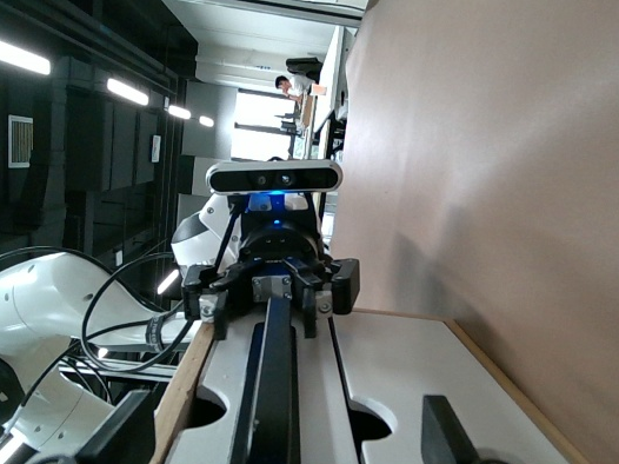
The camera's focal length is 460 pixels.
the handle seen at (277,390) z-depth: 17.4 cm
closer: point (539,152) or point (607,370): point (607,370)
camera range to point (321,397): 23.4 cm
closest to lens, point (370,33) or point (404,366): point (404,366)
